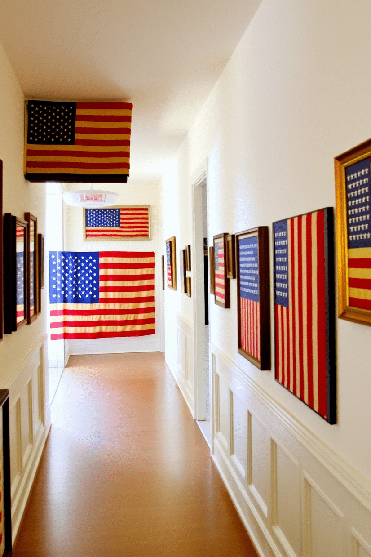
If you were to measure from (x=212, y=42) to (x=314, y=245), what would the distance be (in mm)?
1721

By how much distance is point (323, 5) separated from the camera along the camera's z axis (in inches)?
66.1

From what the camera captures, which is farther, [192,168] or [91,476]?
[192,168]

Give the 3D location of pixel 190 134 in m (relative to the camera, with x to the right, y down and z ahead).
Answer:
(0.05, -1.48, 4.73)

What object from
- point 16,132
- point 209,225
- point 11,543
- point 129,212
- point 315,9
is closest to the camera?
point 315,9

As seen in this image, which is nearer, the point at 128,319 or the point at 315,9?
the point at 315,9

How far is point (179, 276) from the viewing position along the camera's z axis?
236 inches

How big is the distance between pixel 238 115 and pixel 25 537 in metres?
2.88

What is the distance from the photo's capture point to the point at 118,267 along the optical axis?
8.26 meters

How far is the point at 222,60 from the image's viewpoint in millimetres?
3070

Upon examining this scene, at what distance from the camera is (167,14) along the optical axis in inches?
97.0

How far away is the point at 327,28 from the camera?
1657 mm

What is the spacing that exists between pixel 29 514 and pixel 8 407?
3.04ft

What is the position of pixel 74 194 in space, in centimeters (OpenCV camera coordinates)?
(-138, -105, 571)

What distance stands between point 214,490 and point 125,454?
94cm

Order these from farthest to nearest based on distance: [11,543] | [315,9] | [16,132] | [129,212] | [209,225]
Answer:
[129,212] > [209,225] > [16,132] > [11,543] > [315,9]

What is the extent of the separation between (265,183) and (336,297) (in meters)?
0.95

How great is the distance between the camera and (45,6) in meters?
2.34

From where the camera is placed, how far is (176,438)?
4327 mm

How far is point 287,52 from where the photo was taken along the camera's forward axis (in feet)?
6.75

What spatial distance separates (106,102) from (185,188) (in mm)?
1690

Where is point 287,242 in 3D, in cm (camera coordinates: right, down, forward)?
(46, -16, 209)

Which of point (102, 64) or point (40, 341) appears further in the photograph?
point (40, 341)
